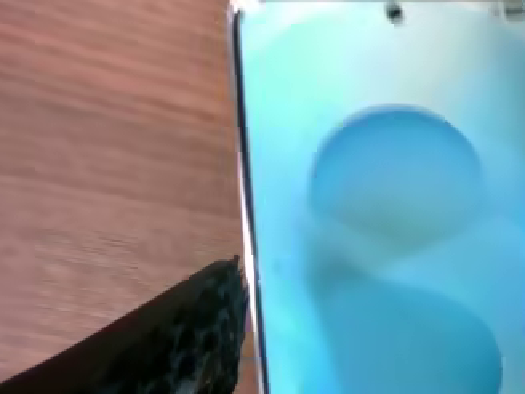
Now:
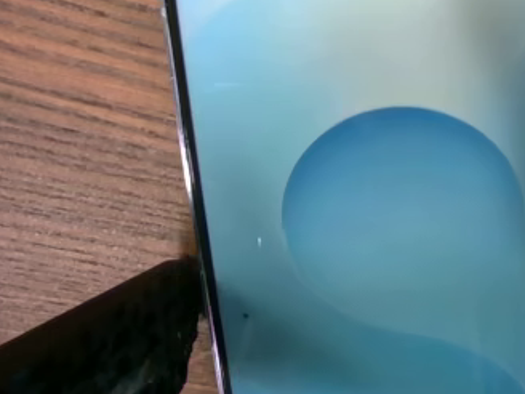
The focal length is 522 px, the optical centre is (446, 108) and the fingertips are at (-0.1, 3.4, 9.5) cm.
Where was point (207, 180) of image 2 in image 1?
[254, 164]
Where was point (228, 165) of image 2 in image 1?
[270, 148]
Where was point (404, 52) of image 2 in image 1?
[399, 67]
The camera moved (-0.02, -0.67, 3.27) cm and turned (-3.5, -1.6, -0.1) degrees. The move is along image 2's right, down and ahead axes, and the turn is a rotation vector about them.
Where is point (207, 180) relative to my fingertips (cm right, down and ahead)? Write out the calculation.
Same point in image 1: (254, 164)
Lens distortion: small
Without the rotation = (254, 164) rotated by (3.5, 1.6, 0.1) degrees = (271, 131)
Disparity in x = 271 - 207 = 64 px
Pixels from centre = 271 - 446 = -175 px
Depth = (focal length * move right - pixels from centre * move ahead) / disparity = (522 * (-0.02) - (-175) * 3.27) / 64 = (-10.44 - (-572.25)) / 64 = 561.81 / 64 = 8.8 cm
Right of the camera = (x - centre x) * depth / focal length = (207 - 446) * 8.8 / 522 = -4.0 cm
Down from the camera = (y - centre y) * depth / focal length = (180 - 108) * 8.8 / 522 = 1.2 cm
Offset = (right, down, depth) - fingertips = (-4.0, 1.2, 8.8) - (-0.1, 3.4, 9.5) = (-3.9, -2.2, -0.7) cm
Is that point where the fingertips would close? no
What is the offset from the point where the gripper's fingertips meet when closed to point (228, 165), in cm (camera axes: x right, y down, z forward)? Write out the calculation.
Same point in image 1: (270, 148)
Lens distortion: small
Without the rotation = (270, 148) rotated by (3.5, 1.6, 0.1) degrees = (287, 116)
Disparity in x = 287 - 228 = 59 px
Pixels from centre = 287 - 446 = -159 px
Depth = (focal length * move right - pixels from centre * move ahead) / disparity = (522 * (-0.02) - (-159) * 3.27) / 59 = (-10.44 - (-519.93)) / 59 = 509.49 / 59 = 8.6 cm
Right of the camera = (x - centre x) * depth / focal length = (228 - 446) * 8.6 / 522 = -3.6 cm
Down from the camera = (y - centre y) * depth / focal length = (165 - 108) * 8.6 / 522 = 0.9 cm
Offset = (right, down, depth) - fingertips = (-3.6, 0.9, 8.6) - (-0.1, 3.4, 9.5) = (-3.5, -2.5, -0.9) cm
Is that point where the fingertips would close? no
